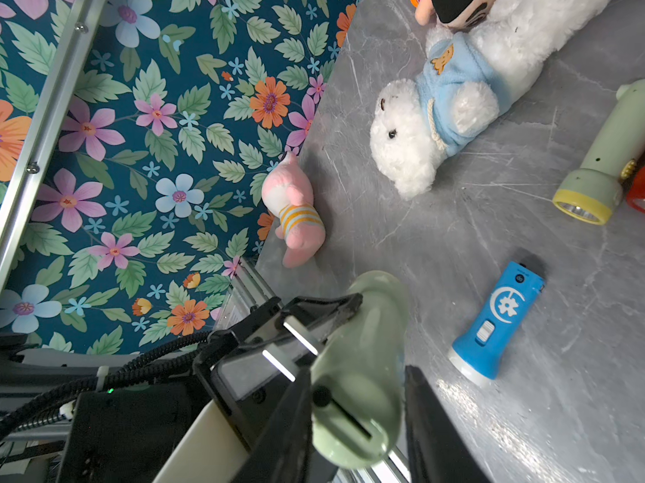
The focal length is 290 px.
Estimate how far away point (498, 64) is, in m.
0.286
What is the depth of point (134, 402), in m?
0.192
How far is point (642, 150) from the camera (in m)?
0.248
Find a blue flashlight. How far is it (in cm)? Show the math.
Pixel: (474, 355)
Opposite edges: (465, 376), (525, 268)
Size in the image = √((525 − 465)² + (376 − 268)²) = 124 px
Real size ≈ 11.3 cm
Depth = focal length × real size ÷ size in the image = 290 × 11.3 ÷ 124 = 26.4 cm
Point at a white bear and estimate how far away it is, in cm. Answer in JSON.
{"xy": [483, 66], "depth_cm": 28.7}
